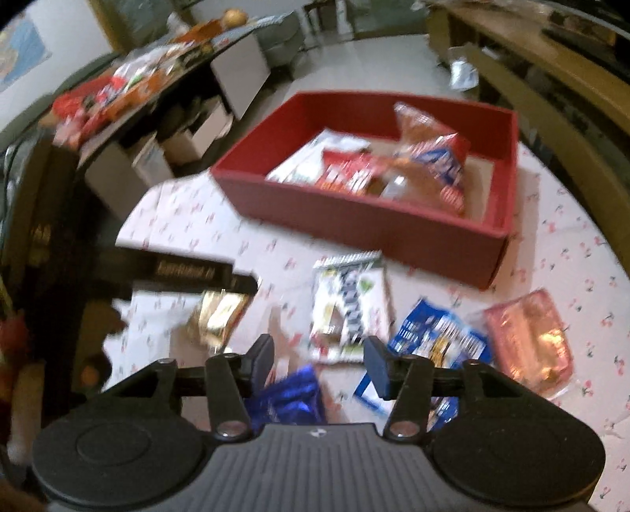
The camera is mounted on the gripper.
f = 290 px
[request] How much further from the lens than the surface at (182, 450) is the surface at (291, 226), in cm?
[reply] The depth of the surface at (291, 226) exceeds that of the surface at (182, 450) by 24.2 cm.
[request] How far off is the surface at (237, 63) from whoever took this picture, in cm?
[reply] From the look of it, the surface at (237, 63) is 95.8 cm from the camera.
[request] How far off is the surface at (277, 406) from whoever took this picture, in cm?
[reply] The z-distance from the camera to the surface at (277, 406) is 19.0 cm.
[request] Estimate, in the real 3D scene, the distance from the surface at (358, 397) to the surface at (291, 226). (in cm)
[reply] The distance from the surface at (358, 397) to the surface at (291, 226) is 17.4 cm.
